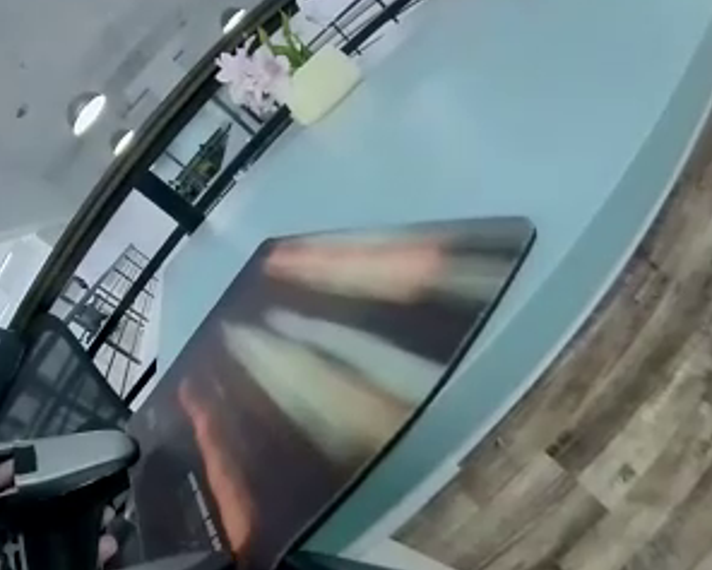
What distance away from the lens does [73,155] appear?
444.7 centimetres

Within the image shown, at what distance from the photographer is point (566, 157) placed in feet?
0.446

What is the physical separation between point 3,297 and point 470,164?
5.490m

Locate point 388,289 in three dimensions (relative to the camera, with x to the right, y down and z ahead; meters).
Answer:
(0.012, 0.002, 0.142)

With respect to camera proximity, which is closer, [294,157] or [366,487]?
[366,487]

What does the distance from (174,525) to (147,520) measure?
0.026 metres

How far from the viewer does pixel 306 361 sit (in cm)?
14.2

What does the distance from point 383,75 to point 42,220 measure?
196.06 inches

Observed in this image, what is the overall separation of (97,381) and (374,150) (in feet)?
2.508

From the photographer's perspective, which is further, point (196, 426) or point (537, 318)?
point (196, 426)

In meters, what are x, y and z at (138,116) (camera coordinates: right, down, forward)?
(-3.254, -2.882, 5.032)

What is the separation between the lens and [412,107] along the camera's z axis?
0.309 metres

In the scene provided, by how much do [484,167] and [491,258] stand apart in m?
0.069

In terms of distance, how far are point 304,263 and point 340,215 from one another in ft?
0.156

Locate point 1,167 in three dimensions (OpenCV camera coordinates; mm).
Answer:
(-3943, -1693, 2991)

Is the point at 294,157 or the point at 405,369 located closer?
the point at 405,369

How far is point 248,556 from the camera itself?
93 millimetres

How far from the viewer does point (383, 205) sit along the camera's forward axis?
0.682 feet

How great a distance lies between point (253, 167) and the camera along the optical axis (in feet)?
2.419

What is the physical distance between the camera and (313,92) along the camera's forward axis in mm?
529

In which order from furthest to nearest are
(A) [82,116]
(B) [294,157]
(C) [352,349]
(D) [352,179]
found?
(A) [82,116], (B) [294,157], (D) [352,179], (C) [352,349]

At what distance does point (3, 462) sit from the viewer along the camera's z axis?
0.369ft

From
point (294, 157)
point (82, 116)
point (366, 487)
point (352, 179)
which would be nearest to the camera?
point (366, 487)
